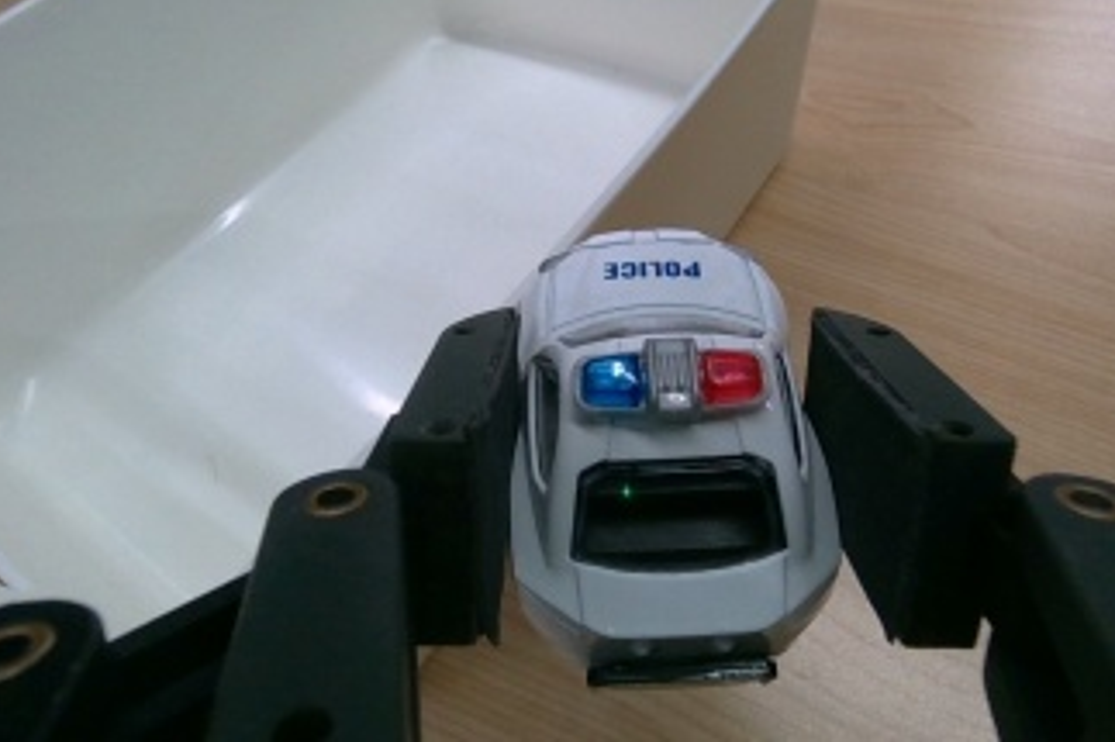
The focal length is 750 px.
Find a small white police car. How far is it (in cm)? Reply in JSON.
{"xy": [661, 433], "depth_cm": 7.8}
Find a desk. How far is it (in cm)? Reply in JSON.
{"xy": [1113, 174], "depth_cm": 25.4}
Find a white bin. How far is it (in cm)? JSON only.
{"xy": [267, 174], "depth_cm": 30.3}
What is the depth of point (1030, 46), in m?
0.299
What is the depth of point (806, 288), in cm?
24.1
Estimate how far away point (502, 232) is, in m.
0.271
